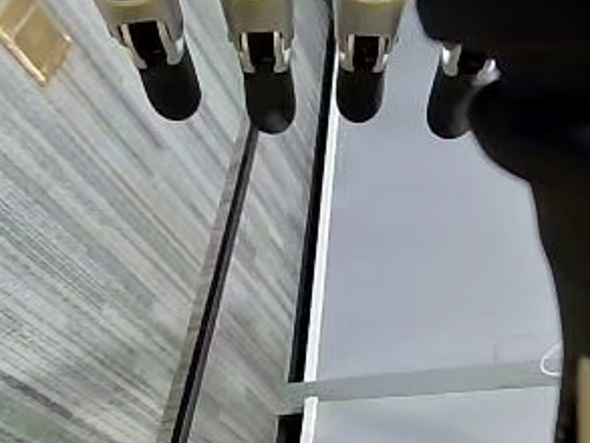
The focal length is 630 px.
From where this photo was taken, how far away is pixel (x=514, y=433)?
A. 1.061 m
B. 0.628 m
A
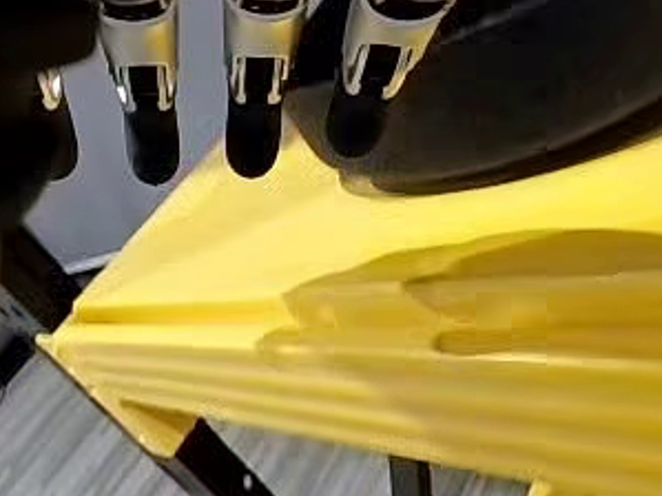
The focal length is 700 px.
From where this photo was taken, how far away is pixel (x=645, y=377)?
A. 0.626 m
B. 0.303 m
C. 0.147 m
C
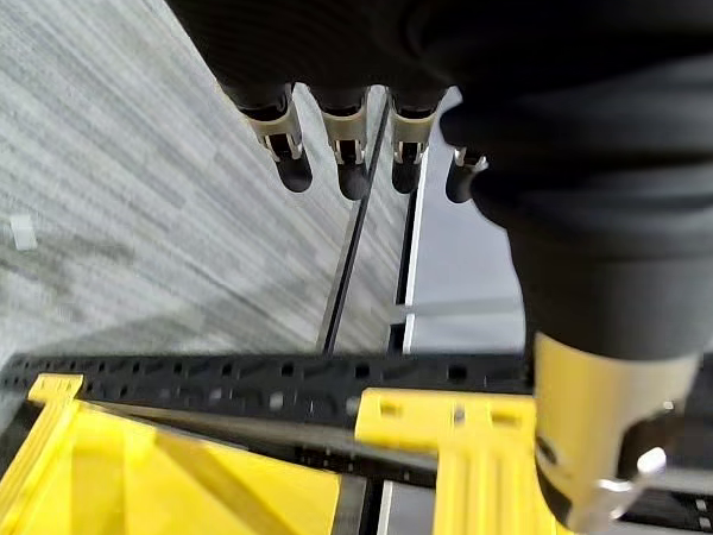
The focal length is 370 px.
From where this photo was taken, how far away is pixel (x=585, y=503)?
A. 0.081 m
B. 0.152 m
A
